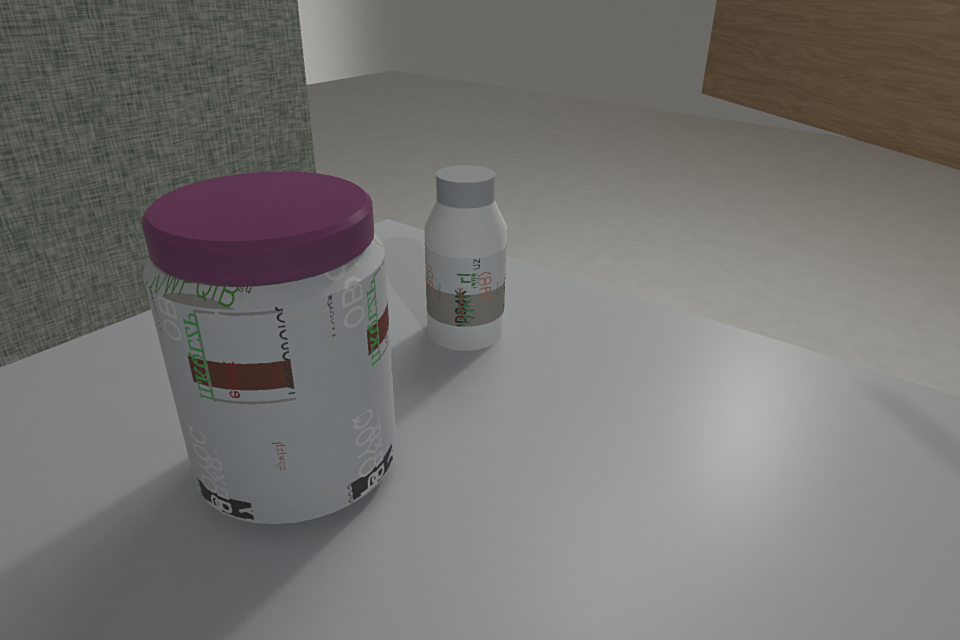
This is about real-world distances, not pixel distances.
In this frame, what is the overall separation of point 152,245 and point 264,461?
0.080 m

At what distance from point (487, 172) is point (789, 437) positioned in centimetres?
19.0

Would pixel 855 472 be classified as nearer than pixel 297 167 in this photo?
Yes

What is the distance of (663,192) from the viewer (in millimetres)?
3051

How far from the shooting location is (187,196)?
0.232 metres

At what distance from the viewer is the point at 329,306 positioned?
213 millimetres

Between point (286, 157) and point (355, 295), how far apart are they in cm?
38.4

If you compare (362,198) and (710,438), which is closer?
(362,198)

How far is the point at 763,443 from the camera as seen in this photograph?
29.8 centimetres

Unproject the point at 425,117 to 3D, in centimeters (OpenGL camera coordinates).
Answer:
(-35.1, 130.5, -434.0)

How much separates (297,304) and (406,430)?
0.113 metres

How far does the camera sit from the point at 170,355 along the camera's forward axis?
0.223 m

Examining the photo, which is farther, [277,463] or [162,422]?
[162,422]

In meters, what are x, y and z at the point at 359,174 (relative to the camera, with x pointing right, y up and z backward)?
(-0.579, 0.699, -3.233)

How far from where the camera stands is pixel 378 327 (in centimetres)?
23.9

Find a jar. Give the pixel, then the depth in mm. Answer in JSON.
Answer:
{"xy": [275, 340], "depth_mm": 210}

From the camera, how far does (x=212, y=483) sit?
0.799 feet

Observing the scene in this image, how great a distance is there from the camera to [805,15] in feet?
13.696
